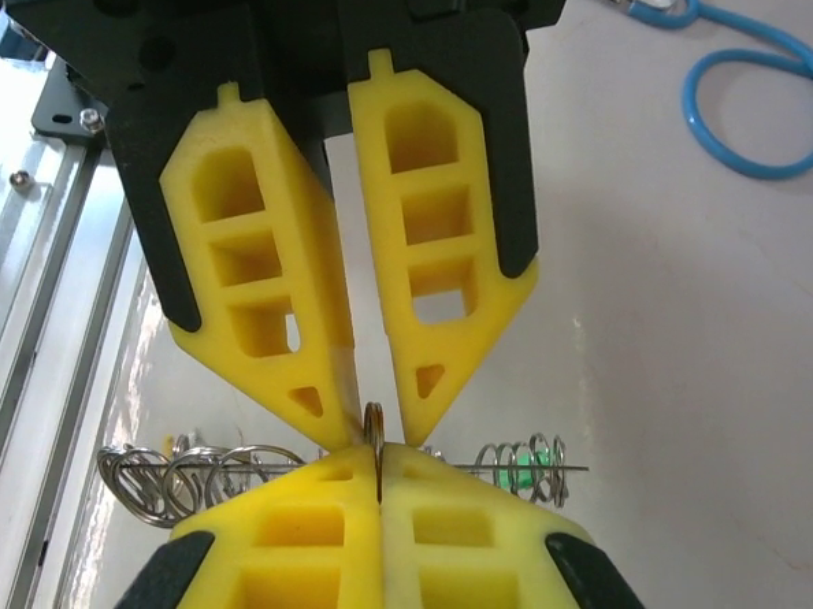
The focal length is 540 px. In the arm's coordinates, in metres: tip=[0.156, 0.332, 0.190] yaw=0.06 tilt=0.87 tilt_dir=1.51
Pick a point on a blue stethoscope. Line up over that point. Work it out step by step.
Blue stethoscope: at (643, 13)
Going straight down, the gripper lands at: (321, 492)
Error right in the picture ≈ 0.226 m
Error up in the picture ≈ 0.339 m
Picture right, in the arm's axes = (cos(yaw), sin(yaw)) = (cos(0.06), sin(0.06)) = (0.998, 0.060)
Picture up, in the arm's axes = (-sin(yaw), cos(yaw)) = (-0.060, 0.998)
Move = error right × picture right + error up × picture up = 0.226 × (0.998, 0.060) + 0.339 × (-0.060, 0.998) = (0.205, 0.352) m
Target = tip + move = (0.156, 0.332) + (0.205, 0.352) = (0.361, 0.684) m
Length of the move = √(0.205² + 0.352²) = 0.407 m
Already lined up (within 0.02 m)? 0.407 ≥ 0.02, so no
